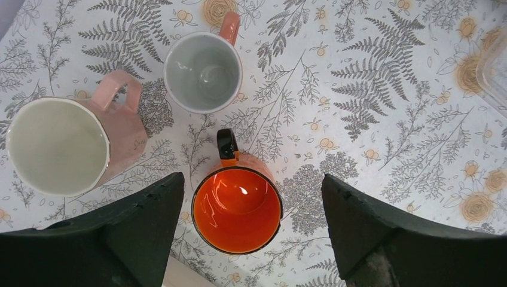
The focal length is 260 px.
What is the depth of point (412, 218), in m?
0.082
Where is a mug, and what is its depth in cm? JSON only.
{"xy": [76, 140], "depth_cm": 23.4}
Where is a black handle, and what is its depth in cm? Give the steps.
Location: (226, 139)
Opposite edges: (224, 129), (230, 159)
Size in pixels = √((230 − 224)² + (159 − 129)²) = 31 px
Real size ≈ 3.0 cm
Depth = focal length × real size / size in pixels = 260 × 3.0 / 31 = 25.2 cm
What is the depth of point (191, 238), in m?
0.341
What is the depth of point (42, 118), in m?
0.211
